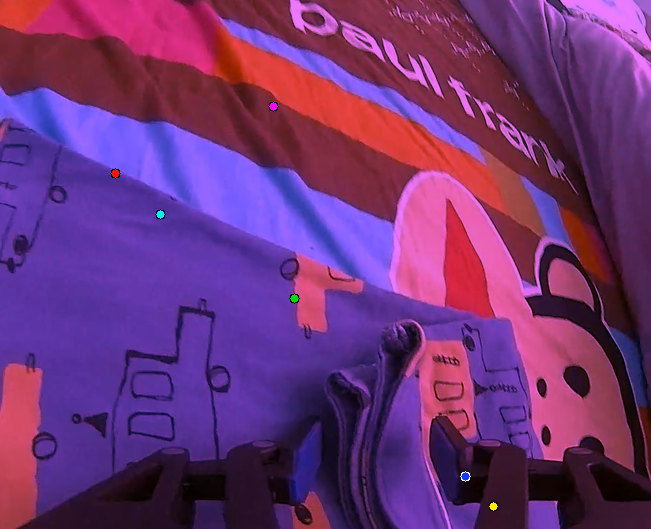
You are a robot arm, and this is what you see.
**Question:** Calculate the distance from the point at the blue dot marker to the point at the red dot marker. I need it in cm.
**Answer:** approximately 17.2 centimeters

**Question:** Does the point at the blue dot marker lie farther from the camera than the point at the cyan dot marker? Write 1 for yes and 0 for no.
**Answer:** 0

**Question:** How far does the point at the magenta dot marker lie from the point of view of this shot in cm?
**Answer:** approximately 24.7 centimeters

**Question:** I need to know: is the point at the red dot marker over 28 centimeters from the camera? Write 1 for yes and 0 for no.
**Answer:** 0

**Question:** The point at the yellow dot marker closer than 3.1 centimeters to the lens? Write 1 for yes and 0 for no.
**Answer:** 0

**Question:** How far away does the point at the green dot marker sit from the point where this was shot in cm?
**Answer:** approximately 18.3 centimeters

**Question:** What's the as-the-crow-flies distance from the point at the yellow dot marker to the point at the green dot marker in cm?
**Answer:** approximately 13.2 centimeters

